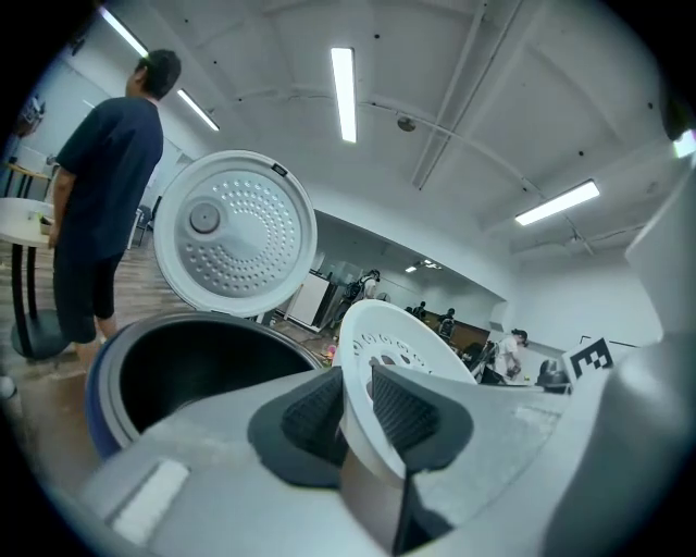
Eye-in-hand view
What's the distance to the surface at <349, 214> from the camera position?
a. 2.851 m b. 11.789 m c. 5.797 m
a

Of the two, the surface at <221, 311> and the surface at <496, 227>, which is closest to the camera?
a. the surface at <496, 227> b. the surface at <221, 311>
b

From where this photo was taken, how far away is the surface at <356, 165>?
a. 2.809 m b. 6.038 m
a

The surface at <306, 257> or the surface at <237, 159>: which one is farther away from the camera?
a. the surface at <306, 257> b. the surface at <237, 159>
a

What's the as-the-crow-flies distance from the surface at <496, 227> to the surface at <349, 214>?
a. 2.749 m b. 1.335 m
a

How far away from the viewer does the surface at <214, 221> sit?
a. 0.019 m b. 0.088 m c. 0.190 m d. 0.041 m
c

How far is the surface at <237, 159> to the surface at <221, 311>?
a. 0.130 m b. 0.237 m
b

